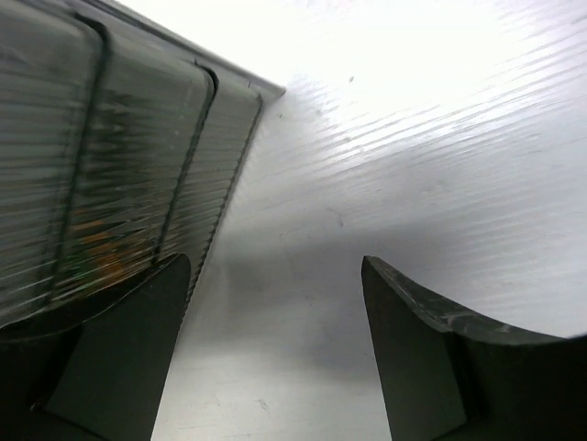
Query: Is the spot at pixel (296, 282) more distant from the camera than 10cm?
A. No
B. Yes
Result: B. Yes
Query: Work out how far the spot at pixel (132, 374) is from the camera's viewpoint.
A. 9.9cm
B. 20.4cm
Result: A. 9.9cm
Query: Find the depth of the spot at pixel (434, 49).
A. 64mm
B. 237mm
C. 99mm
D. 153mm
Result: D. 153mm
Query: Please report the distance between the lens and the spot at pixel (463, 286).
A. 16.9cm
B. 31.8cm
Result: A. 16.9cm
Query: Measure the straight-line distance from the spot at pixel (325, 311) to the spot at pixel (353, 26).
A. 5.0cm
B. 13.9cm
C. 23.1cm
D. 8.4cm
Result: B. 13.9cm
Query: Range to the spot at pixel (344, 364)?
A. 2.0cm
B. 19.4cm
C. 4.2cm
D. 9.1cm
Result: B. 19.4cm
